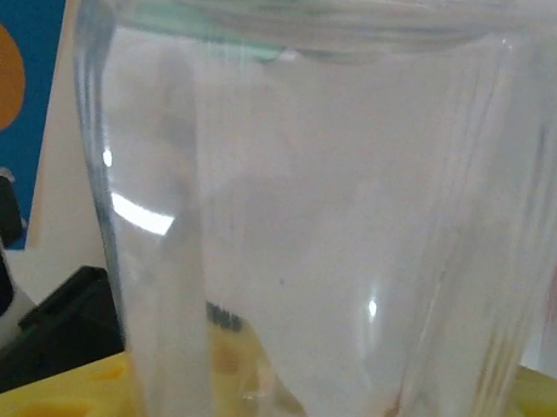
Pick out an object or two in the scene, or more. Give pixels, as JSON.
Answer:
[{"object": "clear cup", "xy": [323, 158]}]

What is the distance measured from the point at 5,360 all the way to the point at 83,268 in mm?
47

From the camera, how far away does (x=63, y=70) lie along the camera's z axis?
2.121ft

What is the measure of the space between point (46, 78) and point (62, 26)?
7.1cm

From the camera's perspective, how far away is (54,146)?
0.665 meters

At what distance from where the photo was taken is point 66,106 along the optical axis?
0.661 m

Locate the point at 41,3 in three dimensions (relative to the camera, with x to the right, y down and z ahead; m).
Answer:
(-0.299, -0.261, 0.608)

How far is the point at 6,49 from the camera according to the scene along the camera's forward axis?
59.8cm

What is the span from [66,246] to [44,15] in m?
0.322

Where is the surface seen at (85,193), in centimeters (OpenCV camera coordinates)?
(-28.4, -2.3, 71.3)

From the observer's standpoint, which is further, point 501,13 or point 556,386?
point 501,13

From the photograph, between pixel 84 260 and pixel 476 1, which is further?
pixel 84 260

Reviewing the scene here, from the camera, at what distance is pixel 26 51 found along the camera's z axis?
61.2 cm

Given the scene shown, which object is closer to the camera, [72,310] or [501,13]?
[72,310]

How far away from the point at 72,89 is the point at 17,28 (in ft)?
0.314

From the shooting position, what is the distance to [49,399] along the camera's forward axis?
0.073m

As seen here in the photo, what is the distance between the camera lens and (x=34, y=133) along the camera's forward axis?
0.645 metres

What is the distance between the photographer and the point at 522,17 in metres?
0.303
